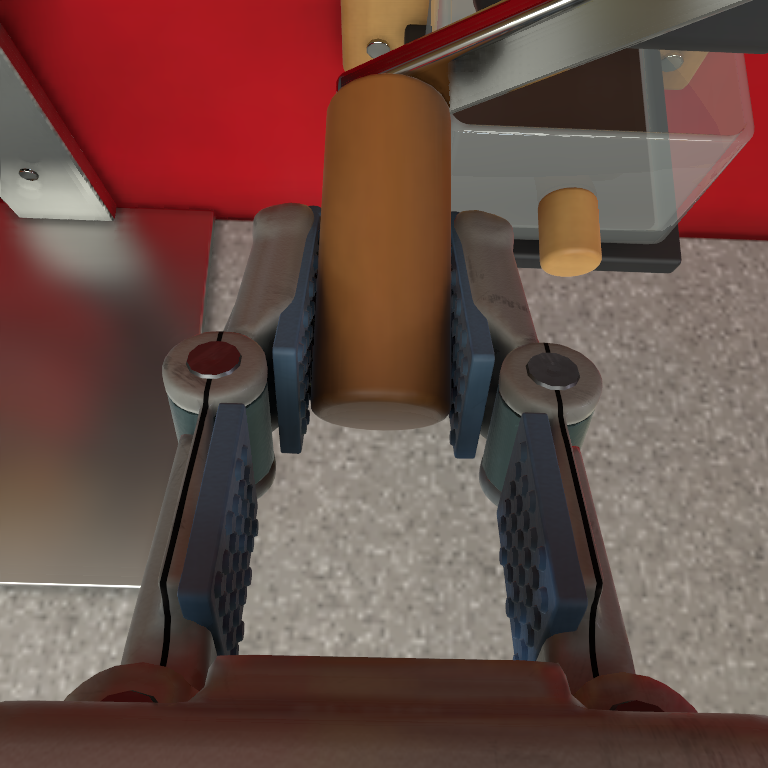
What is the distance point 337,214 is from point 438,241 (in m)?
0.018

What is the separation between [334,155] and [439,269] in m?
0.029

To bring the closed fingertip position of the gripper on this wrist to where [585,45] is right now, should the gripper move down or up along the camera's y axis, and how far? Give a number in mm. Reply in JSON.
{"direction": "up", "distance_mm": 42}

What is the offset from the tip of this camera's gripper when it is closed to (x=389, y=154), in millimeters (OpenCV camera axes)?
(1, -24, -15)

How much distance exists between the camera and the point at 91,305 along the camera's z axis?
42.4cm

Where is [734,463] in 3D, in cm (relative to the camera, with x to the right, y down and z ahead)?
(20.7, 4.7, 41.7)

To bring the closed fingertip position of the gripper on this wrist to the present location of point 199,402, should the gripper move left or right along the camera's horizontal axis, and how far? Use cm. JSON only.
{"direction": "left", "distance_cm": 2.5}

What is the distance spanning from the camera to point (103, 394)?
1.340 feet

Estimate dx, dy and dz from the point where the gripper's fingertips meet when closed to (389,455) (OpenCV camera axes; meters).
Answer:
(0.004, 0.057, 0.277)

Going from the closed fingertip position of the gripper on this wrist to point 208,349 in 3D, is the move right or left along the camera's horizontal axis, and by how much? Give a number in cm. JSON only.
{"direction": "left", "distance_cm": 2.5}

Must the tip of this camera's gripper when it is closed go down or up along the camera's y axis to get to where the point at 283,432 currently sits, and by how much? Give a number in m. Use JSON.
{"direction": "down", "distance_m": 0.024}

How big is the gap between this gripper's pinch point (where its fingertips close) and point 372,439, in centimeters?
28.3

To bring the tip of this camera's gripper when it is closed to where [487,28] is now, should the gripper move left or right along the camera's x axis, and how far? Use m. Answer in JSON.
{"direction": "right", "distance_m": 0.018}

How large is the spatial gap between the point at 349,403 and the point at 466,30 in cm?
6.7

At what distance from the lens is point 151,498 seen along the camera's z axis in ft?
1.288

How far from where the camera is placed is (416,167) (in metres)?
0.121

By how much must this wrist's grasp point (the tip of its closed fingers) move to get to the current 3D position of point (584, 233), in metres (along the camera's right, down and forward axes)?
(0.059, -0.028, 0.070)

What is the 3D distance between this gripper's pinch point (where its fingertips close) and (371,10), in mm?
184

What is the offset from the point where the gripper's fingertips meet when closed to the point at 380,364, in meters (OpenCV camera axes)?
(0.000, 0.012, -0.025)

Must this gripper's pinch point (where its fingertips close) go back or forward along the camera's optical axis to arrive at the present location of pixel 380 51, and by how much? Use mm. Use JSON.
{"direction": "forward", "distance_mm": 151}
